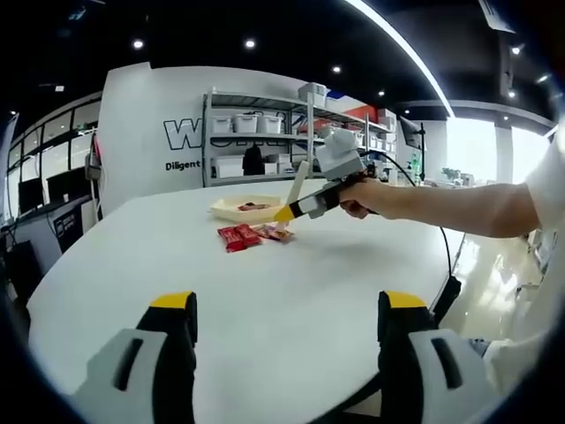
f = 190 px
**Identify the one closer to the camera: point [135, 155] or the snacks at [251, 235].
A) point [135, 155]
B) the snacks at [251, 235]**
B)

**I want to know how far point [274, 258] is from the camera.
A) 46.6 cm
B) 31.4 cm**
B)

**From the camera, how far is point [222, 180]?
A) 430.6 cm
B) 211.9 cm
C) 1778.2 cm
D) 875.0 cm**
B)

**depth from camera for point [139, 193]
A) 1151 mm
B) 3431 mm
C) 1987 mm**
C)

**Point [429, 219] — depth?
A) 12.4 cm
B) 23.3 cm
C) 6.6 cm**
B)

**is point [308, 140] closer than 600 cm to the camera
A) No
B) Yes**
B)

